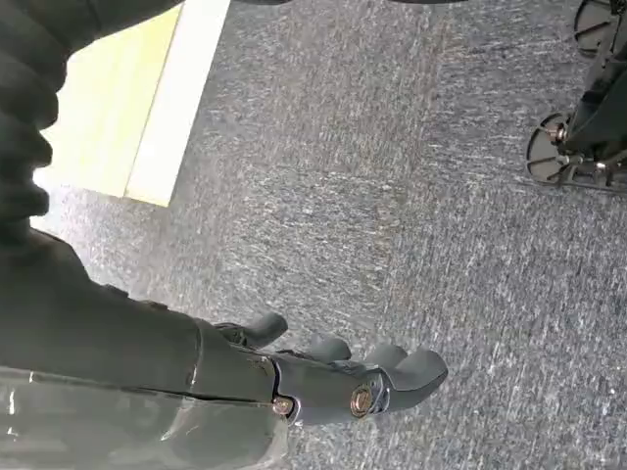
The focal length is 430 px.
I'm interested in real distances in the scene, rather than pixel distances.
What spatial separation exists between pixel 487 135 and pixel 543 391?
1.173ft

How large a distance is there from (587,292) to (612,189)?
12.7 cm

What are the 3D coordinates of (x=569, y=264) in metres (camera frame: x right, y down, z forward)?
(0.320, 0.037, 0.510)

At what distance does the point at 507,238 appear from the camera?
1.862ft

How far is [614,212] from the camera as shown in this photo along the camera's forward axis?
19.07 inches

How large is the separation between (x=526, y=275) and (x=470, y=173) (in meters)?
0.170

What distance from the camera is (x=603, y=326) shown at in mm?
475

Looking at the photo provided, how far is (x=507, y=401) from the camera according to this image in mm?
537

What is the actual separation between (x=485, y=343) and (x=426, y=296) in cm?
11.1

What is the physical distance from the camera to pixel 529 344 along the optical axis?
1.734ft

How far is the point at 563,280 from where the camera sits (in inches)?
20.14

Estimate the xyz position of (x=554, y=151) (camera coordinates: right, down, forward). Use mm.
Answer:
(309, -107, 523)

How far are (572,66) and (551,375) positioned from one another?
404mm

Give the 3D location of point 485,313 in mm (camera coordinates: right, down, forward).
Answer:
(239, 109, 574)

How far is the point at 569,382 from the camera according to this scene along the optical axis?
49.1 cm

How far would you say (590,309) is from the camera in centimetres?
48.7

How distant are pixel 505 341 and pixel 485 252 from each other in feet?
0.407

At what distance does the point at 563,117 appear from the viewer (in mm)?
535
